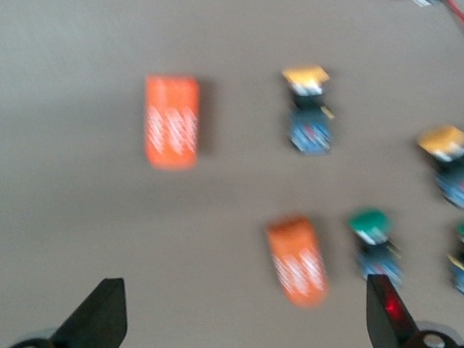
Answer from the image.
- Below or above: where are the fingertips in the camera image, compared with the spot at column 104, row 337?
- Above.
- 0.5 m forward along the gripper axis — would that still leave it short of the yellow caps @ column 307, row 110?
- No.
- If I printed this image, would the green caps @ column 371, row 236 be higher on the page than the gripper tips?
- Yes.
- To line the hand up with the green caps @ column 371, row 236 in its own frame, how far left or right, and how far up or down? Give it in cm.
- Right by 10.8 cm, down by 6.5 cm.
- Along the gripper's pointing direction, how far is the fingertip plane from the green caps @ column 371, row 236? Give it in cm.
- 24.2 cm.
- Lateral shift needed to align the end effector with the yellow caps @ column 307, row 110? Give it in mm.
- Right by 41 mm.
